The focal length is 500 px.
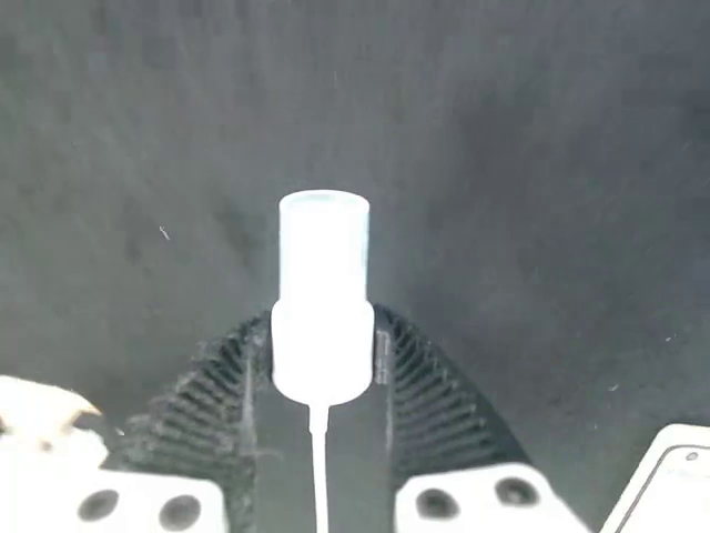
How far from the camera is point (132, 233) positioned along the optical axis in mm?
178

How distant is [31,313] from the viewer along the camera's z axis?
19.3cm

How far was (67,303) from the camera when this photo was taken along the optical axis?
0.627ft

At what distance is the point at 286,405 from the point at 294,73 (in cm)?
13.0

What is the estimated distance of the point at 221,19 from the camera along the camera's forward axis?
0.482 feet

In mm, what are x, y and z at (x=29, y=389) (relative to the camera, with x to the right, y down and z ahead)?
(-132, 53, 210)

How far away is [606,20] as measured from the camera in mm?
144

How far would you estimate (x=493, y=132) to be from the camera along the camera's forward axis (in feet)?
0.521

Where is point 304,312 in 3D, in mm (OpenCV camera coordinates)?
(-10, 12, 116)

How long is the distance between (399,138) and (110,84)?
0.091m

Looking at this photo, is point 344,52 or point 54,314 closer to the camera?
point 344,52

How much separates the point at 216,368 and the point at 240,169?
0.266 feet

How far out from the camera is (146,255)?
18.2cm

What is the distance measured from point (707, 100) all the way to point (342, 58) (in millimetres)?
112

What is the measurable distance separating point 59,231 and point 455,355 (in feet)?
0.499

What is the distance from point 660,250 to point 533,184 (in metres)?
0.053

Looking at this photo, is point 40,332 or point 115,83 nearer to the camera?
point 115,83

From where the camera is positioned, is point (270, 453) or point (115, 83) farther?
point (270, 453)

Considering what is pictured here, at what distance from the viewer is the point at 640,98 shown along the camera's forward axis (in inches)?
6.04

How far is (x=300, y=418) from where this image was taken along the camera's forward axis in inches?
8.35

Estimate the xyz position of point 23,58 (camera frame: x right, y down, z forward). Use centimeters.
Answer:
(-9.8, -6.2, 15.3)
